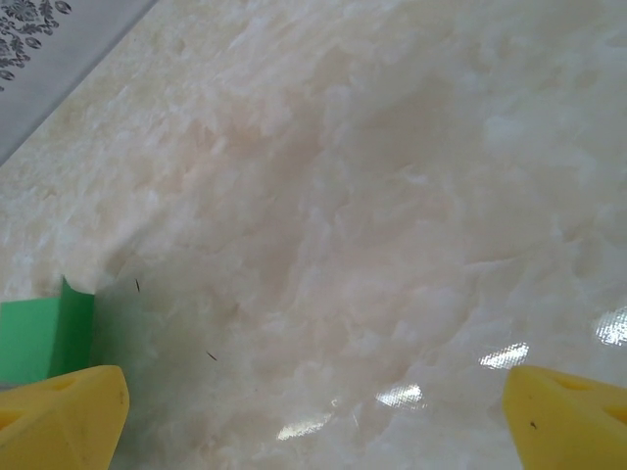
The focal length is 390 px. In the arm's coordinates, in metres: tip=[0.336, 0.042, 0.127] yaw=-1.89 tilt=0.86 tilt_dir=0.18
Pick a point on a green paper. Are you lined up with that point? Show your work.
Green paper: at (44, 332)
Spot straight below the gripper: (429, 366)
Gap right in the picture: about -0.269 m
Gap up in the picture: about 0.022 m
Picture right, in the arm's axes = (cos(yaw), sin(yaw)) = (cos(-1.89), sin(-1.89)) = (-0.314, -0.949)
Picture up, in the arm's axes = (-sin(yaw), cos(yaw)) = (0.949, -0.314)
Move = gap right * picture right + gap up * picture up = -0.269 * (-0.314, -0.949) + 0.022 * (0.949, -0.314) = (0.105, 0.248) m
New position = tip + move = (0.336, 0.042) + (0.105, 0.248) = (0.441, 0.290) m
Length of the move = sqrt(0.105^2 + 0.248^2) = 0.269 m
Lined up (within 0.02 m)? 0.269 >= 0.02, so no
